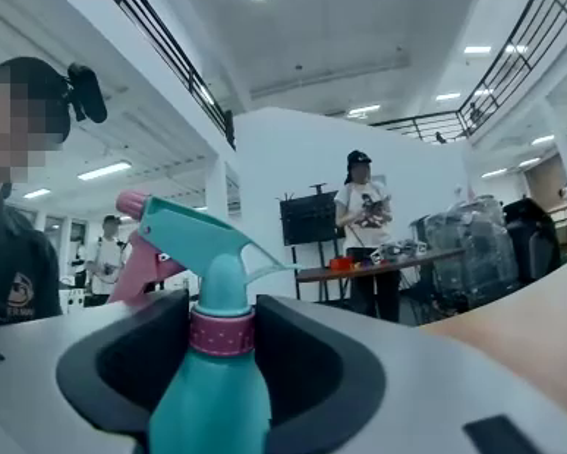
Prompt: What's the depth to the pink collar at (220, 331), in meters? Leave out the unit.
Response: 0.095

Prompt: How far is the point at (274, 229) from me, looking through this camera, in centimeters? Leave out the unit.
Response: 325.4

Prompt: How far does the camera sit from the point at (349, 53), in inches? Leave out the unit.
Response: 151.6

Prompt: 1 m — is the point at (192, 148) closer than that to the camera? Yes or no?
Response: No

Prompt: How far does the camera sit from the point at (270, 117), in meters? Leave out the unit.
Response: 3.568

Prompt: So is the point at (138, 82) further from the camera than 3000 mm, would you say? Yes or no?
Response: No

